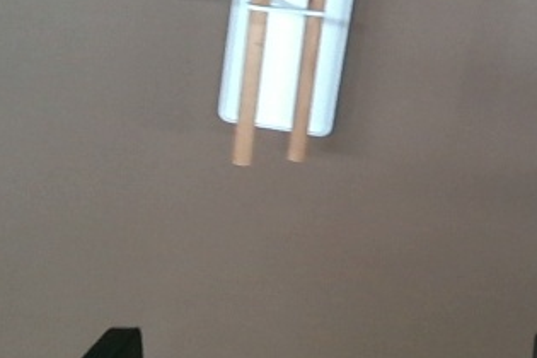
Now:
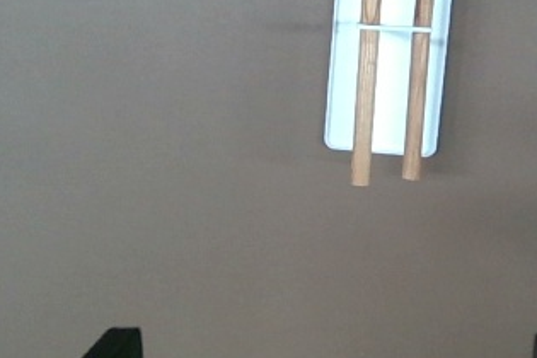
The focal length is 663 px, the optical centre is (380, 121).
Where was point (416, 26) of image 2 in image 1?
[309, 9]
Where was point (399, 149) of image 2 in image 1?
[289, 128]
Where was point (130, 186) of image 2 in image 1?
[14, 145]
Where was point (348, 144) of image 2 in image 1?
[241, 118]
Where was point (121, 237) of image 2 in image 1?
[4, 196]
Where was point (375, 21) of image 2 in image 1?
[265, 2]
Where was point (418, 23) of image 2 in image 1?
[311, 6]
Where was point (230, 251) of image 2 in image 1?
[118, 216]
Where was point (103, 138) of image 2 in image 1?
out of view
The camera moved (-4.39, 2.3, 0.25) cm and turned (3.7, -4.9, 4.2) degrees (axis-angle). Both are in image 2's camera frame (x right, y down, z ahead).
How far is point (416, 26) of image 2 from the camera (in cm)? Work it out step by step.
In image 1: (309, 9)
Lens distortion: small
Corrected for the turn = (309, 9) rotated by (-3.7, 4.9, -4.2) degrees = (360, 56)
Disparity in x = 360 − 416 = -56 px
Pixels from centre = 360 − 380 = -20 px
Depth = (focal length × move right − pixels from centre × move ahead) / disparity = (663 × (-4.39) − (-20) × 0.25) / (-56) = (-2910.57 − (-5)) / (-56) = -2905.57 / (-56) = 51.9 cm
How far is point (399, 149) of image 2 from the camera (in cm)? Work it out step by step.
In image 1: (289, 128)
Lens distortion: small
Corrected for the turn = (289, 128) rotated by (-3.7, 4.9, -4.2) degrees = (348, 175)
Disparity in x = 348 − 399 = -51 px
Pixels from centre = 348 − 380 = -32 px
Depth = (focal length × move right − pixels from centre × move ahead) / disparity = (663 × (-4.39) − (-32) × 0.25) / (-51) = (-2910.57 − (-8)) / (-51) = -2902.57 / (-51) = 56.9 cm
